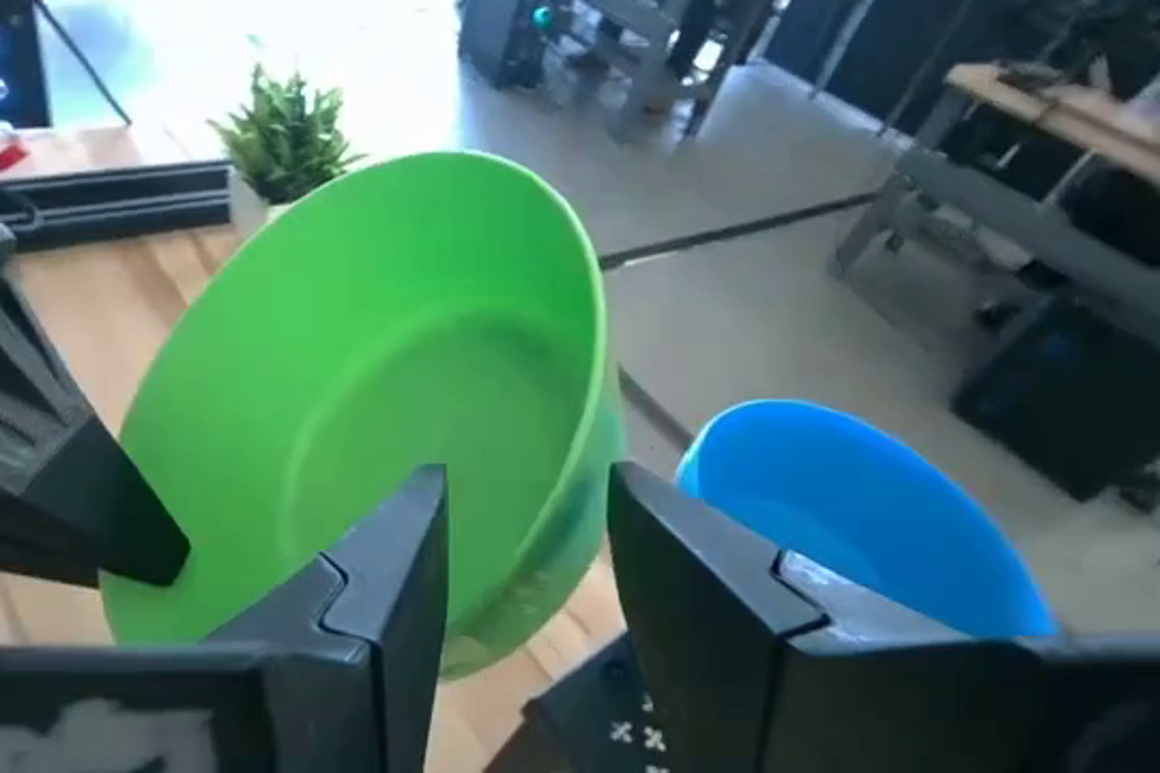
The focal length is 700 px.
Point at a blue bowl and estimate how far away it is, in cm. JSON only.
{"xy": [804, 473], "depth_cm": 26.6}
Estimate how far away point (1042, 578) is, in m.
1.817
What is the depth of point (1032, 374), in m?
2.105
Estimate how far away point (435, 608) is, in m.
0.088
